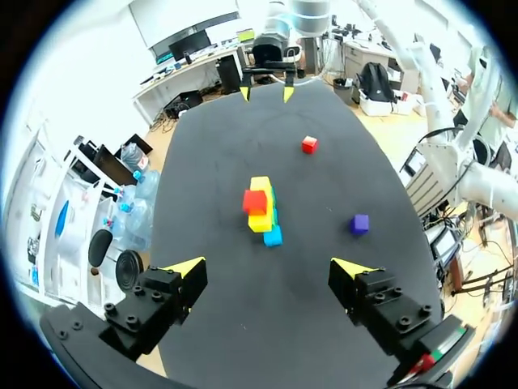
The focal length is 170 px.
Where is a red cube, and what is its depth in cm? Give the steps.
Location: (254, 198)
Edges: (254, 190), (254, 215)
Apparent size = 215 − 190 = 25 px
Actual size ≈ 3.6 cm
Depth = focal length × actual size / apparent size = 170 × 3.6 / 25 = 24.5 cm
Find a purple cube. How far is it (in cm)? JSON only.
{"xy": [360, 220], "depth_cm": 28.9}
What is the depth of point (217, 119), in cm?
58.0
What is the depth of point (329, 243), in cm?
31.1
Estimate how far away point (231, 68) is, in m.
1.810
